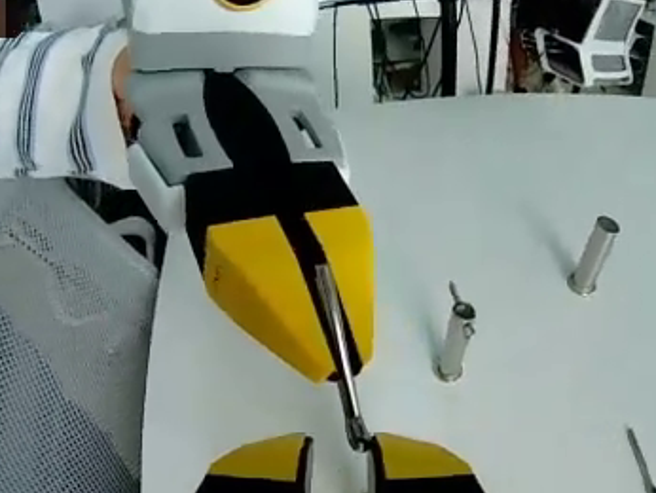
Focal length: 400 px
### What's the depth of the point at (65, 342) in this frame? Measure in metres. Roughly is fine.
about 0.24 metres

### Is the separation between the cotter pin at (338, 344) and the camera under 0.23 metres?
yes

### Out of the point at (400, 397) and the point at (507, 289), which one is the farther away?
the point at (507, 289)

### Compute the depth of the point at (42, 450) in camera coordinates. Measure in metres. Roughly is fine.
about 0.18 metres

